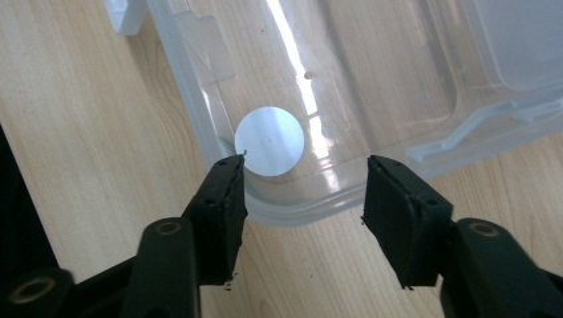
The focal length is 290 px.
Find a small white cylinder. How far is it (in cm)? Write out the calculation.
Location: (270, 141)
Endpoints: (251, 111), (289, 170)
Apparent size = √((289 − 251)² + (170 − 111)²) = 70 px
True size ≈ 5.2 cm
Depth = focal length × true size / apparent size = 290 × 5.2 / 70 = 21.5 cm
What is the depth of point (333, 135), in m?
0.22
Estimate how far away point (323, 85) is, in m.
0.22
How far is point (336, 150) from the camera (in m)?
0.22
